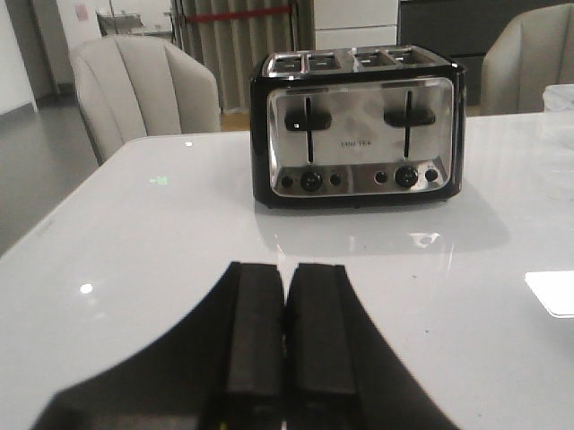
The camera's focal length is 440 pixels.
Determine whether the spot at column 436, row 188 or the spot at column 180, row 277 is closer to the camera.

I'd say the spot at column 180, row 277.

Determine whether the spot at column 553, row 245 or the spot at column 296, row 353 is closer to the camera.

I'd say the spot at column 296, row 353.

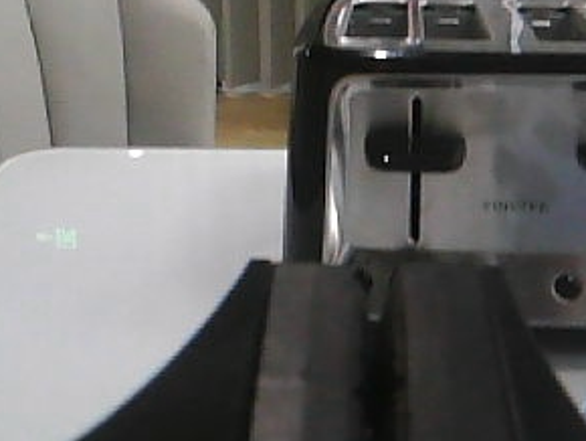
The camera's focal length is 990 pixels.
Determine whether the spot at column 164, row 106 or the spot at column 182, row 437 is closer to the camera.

I'd say the spot at column 182, row 437.

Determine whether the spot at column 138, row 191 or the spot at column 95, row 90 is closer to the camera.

I'd say the spot at column 138, row 191.

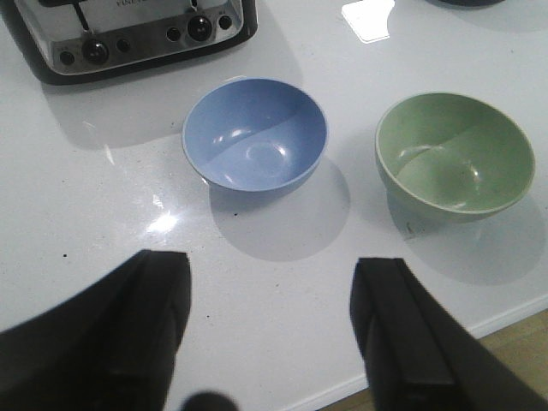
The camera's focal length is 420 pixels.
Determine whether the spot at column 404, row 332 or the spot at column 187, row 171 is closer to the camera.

I'd say the spot at column 404, row 332.

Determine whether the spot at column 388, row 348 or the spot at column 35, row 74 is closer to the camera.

I'd say the spot at column 388, row 348.

